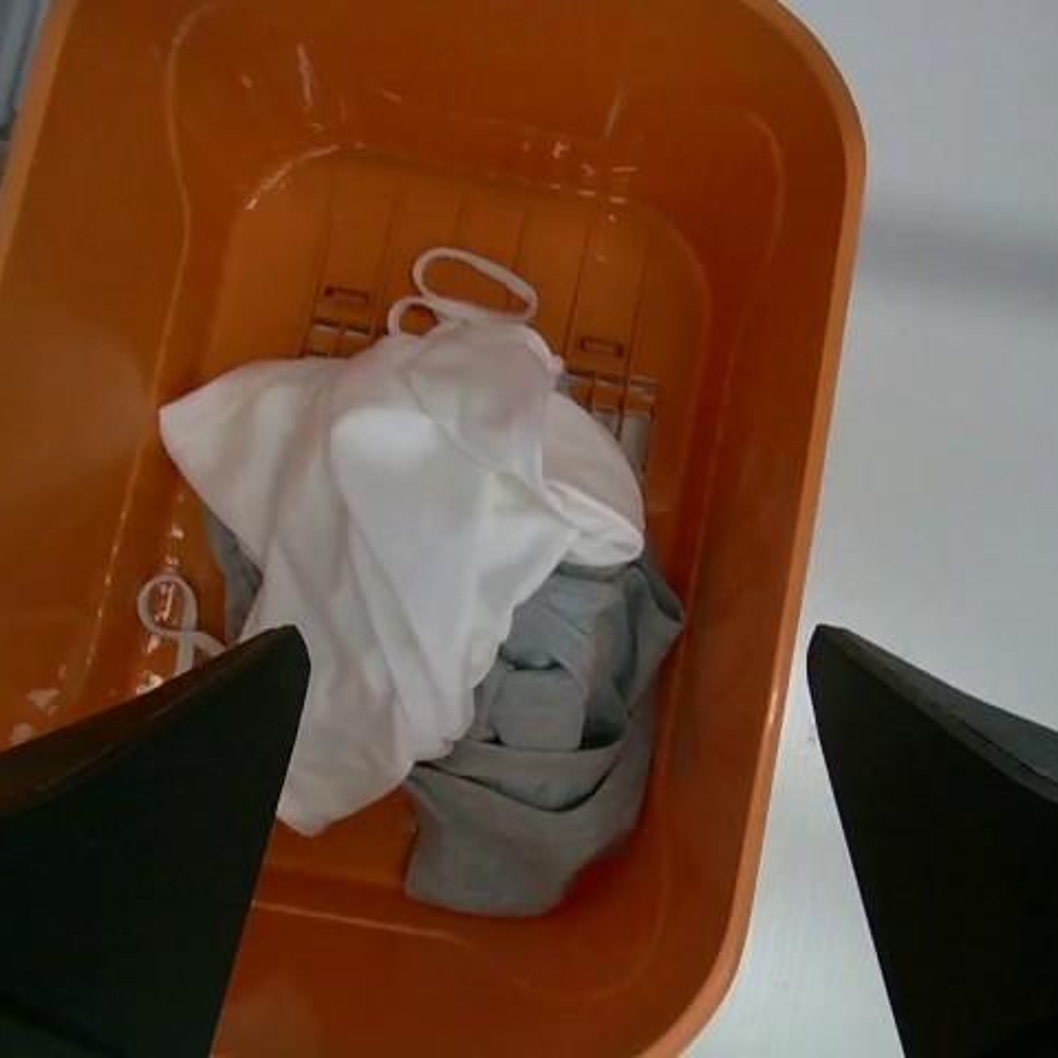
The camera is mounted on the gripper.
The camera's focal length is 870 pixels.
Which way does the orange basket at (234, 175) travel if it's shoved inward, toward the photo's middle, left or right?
right
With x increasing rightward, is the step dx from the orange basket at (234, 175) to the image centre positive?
yes
